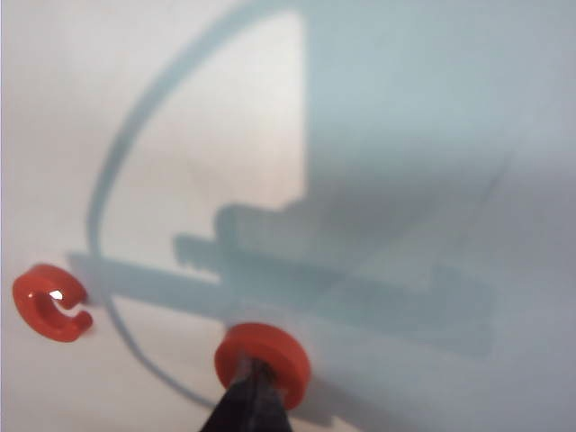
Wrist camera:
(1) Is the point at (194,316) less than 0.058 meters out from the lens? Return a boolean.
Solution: false
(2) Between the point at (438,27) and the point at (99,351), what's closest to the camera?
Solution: the point at (438,27)
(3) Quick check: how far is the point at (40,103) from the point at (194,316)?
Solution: 0.061 meters
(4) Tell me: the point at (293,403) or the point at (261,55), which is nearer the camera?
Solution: the point at (261,55)
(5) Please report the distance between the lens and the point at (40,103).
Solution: 0.091 meters
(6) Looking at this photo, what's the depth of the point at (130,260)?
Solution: 0.104 meters
